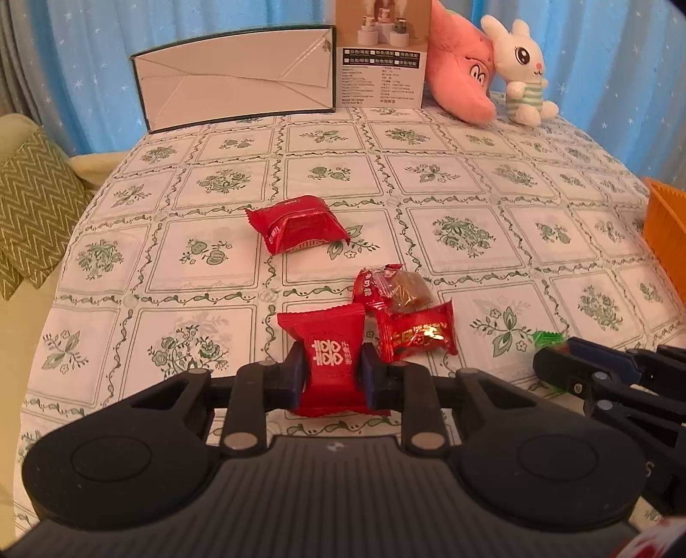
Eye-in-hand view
Suppose this photo were printed on window glass so it reads correctly from indoors. Seen from outdoors, is the red-and-gold candy seen at [418, 335] to the left or right of the larger red packet seen at [300, 228]?
Left.
If the larger red packet seen at [300, 228] started tipping sideways toward the red-and-gold candy seen at [418, 335], which side of the larger red packet seen at [300, 228], left or right as the camera sees it, would need a brace?
Right.
Would a camera move just long enough to touch the red snack packet seen at [330, 356] be too short to touch the larger red packet seen at [300, 228]?
Yes.
